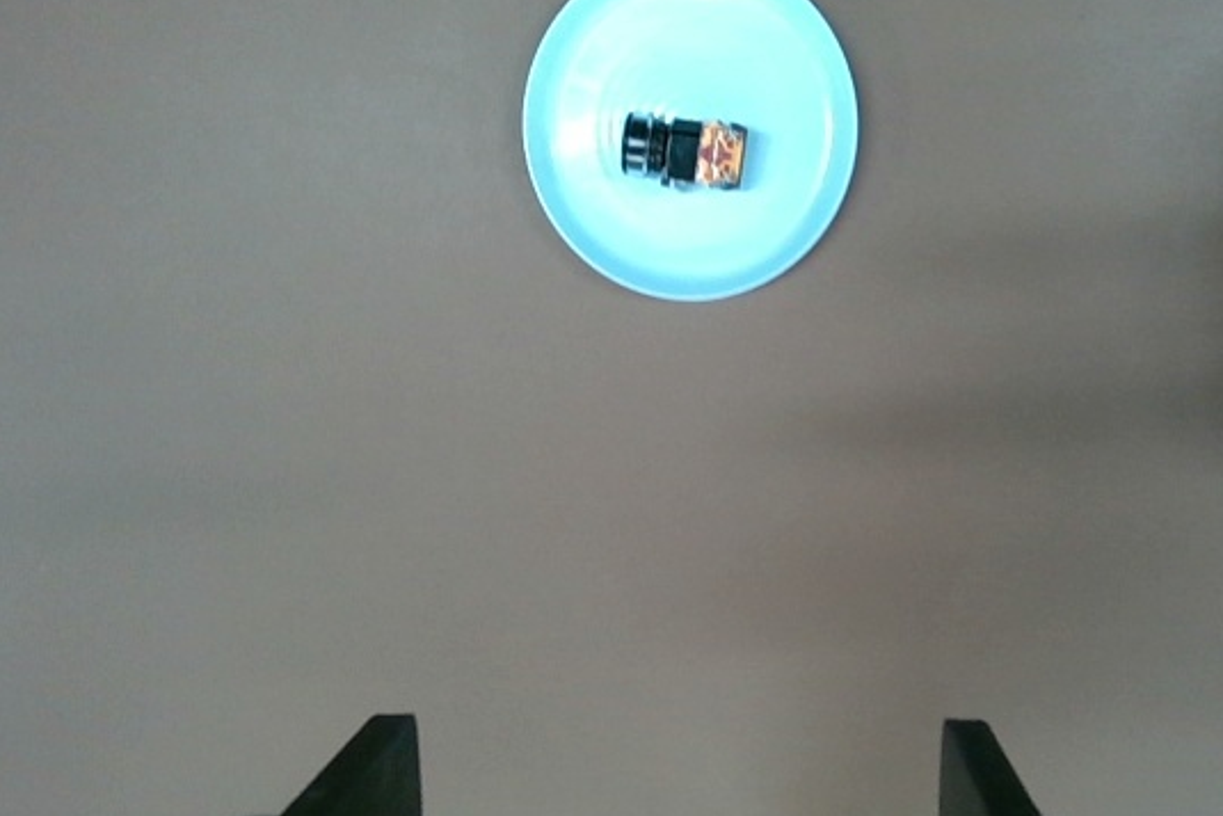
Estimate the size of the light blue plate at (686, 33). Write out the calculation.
Real span ≈ 18.5 cm
Opposite edges: (568, 2), (811, 245)
Apparent span = √((811 − 568)² + (245 − 2)²) = 344 px
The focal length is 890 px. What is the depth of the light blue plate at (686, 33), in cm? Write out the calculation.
Distance = focal length × real span ÷ apparent span = 890 × 18.5 ÷ 344 = 47.9 cm
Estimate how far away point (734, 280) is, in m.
0.519
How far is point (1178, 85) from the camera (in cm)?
48.9
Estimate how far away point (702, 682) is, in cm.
60.5
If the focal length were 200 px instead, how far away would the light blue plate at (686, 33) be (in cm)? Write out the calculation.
Distance = focal length × real span ÷ apparent span = 200 × 18.5 ÷ 344 = 10.8 cm
